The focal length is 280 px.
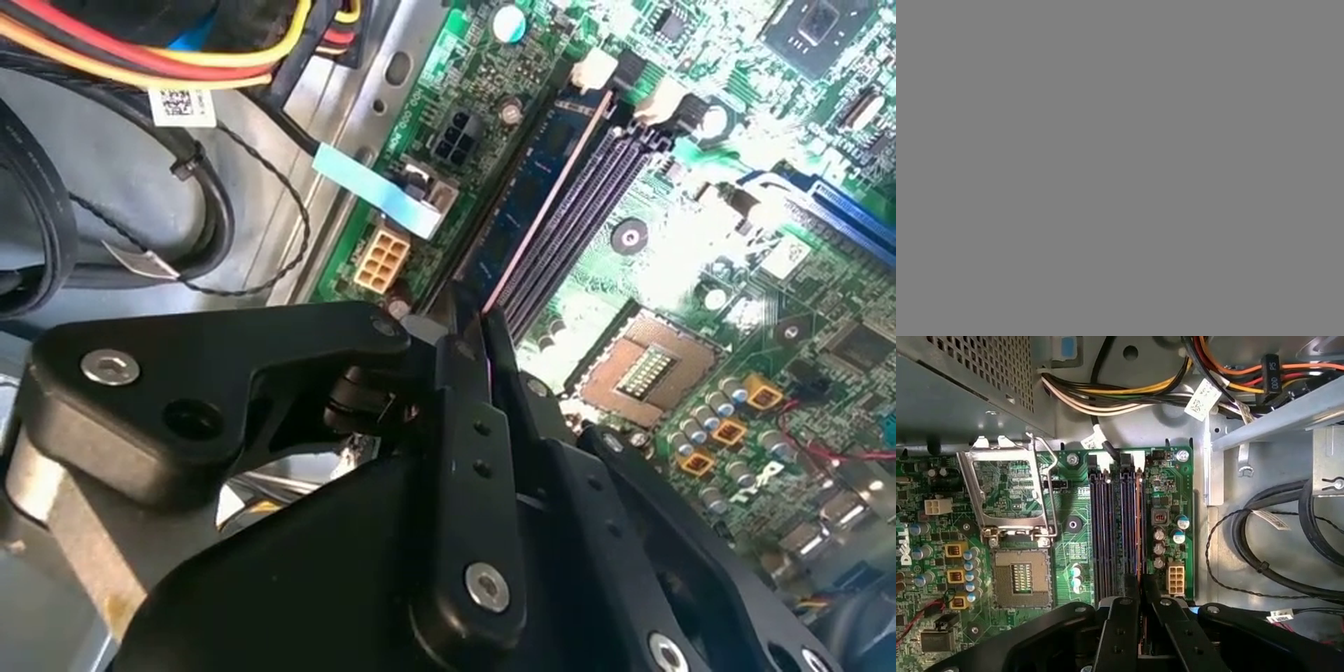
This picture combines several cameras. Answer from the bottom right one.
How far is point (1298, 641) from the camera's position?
84mm

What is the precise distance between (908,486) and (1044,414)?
110 millimetres

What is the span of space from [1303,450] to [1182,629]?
163 millimetres

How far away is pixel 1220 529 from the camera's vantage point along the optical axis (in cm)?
19.5

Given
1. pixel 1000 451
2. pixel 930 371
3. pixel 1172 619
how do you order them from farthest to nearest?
pixel 1000 451
pixel 1172 619
pixel 930 371

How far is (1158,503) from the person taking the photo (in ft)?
0.591

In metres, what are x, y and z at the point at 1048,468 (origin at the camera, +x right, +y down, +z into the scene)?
(-0.042, -0.023, 0.161)

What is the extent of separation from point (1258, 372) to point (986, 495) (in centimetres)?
18.4

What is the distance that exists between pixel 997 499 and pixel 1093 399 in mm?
92

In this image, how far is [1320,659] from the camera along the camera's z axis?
7.3 cm

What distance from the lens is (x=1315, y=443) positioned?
0.134m

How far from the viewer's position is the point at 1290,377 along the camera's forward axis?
0.155 meters

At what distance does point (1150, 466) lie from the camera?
0.589ft

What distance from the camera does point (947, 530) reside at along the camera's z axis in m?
0.190

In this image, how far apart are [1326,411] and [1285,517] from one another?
138 millimetres

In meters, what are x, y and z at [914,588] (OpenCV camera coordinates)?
(-0.146, 0.058, 0.195)

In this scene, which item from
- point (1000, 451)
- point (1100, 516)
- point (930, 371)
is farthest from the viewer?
point (1100, 516)

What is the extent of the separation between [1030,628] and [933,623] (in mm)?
152

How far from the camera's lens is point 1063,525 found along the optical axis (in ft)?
0.611

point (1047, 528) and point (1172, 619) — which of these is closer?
point (1172, 619)

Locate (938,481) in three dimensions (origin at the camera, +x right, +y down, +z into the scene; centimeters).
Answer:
(-12.3, -1.7, 18.5)

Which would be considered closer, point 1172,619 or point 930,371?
point 930,371

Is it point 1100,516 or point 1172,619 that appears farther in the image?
point 1100,516
